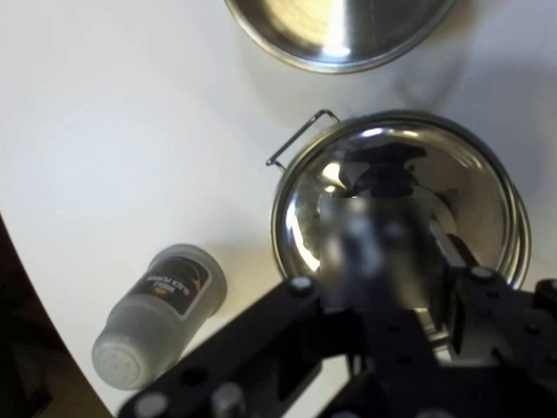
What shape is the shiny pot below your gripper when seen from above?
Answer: It looks round.
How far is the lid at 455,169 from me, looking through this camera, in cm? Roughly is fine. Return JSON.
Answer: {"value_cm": 17}
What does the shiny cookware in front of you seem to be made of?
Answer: Polished metal
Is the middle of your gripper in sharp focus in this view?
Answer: No, it's blurry
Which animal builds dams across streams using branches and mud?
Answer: The beaver
